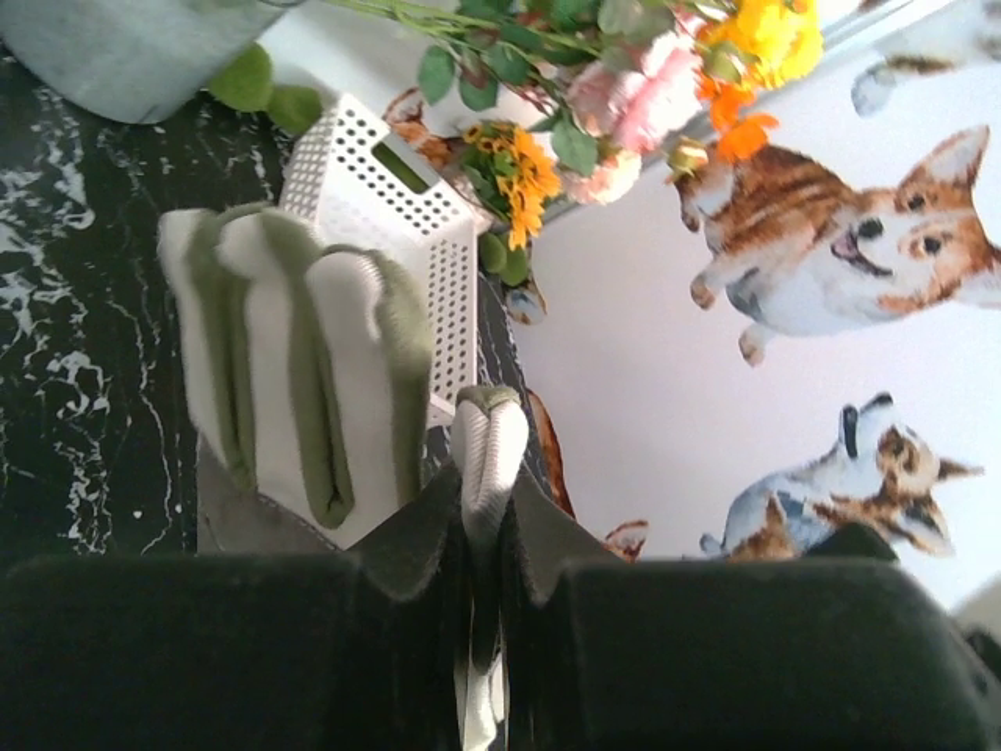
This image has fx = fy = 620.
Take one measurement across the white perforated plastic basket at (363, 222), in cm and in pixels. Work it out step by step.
Actual span ≈ 27.4 cm
Edges: (318, 123), (476, 358)
Apparent span = √((476 - 318)² + (358 - 123)²) = 283 px
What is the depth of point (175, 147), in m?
0.506
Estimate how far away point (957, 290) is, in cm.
65.3
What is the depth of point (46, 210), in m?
0.400
